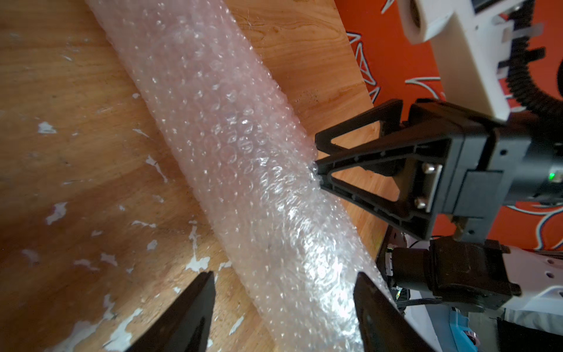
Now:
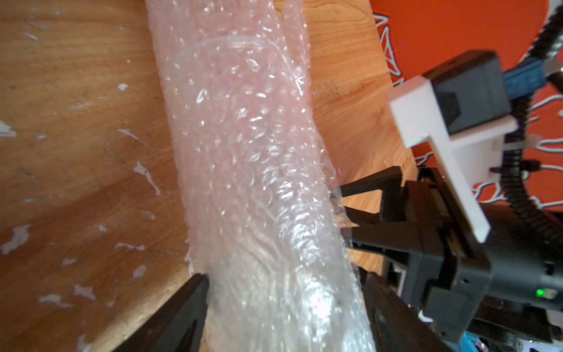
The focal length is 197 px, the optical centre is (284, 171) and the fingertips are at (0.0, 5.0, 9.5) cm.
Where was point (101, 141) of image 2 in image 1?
[119, 138]
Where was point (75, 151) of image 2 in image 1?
[100, 146]
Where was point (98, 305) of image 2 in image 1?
[119, 270]
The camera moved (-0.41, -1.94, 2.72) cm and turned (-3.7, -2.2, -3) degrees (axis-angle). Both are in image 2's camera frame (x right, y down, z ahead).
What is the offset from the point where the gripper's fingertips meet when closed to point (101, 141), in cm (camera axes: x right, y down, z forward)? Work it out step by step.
In image 1: (119, 138)
Lens distortion: small
With the camera's turn undone = (119, 138) rotated by (3.7, 2.2, 3) degrees = (131, 118)
Disparity in x = 131 - 101 = 30 px
Pixels from centre = 131 - 284 = -153 px
Depth = (focal length × move right - pixels from centre × move ahead) / disparity = (197 × (-0.41) - (-153) × 2.72) / 30 = (-80.77 - (-416.16)) / 30 = 335.39 / 30 = 11.2 cm
Right of the camera = (x - centre x) × depth / focal length = (101 - 284) × 11.2 / 197 = -10.4 cm
Down from the camera = (y - centre y) × depth / focal length = (141 - 171) × 11.2 / 197 = -1.7 cm
Offset = (right, down, depth) - fingertips = (-10.4, -1.7, 11.2) - (0.0, 5.0, 9.5) = (-10.4, -6.7, 1.7) cm
Between the fingers? no
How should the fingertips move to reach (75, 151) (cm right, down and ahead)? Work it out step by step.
In image 1: (100, 146)
Lens distortion: small
With the camera's turn undone = (100, 146) rotated by (3.7, 2.2, 3) degrees = (113, 125)
Disparity in x = 113 - 75 = 38 px
Pixels from centre = 113 - 284 = -171 px
Depth = (focal length × move right - pixels from centre × move ahead) / disparity = (197 × (-0.41) - (-171) × 2.72) / 38 = (-80.77 - (-465.12)) / 38 = 384.35 / 38 = 10.1 cm
Right of the camera ≈ -10.8 cm
Down from the camera ≈ -0.9 cm
Offset = (right, down, depth) - fingertips = (-10.8, -0.9, 10.1) - (0.0, 5.0, 9.5) = (-10.8, -5.9, 0.6) cm
Between the fingers? no
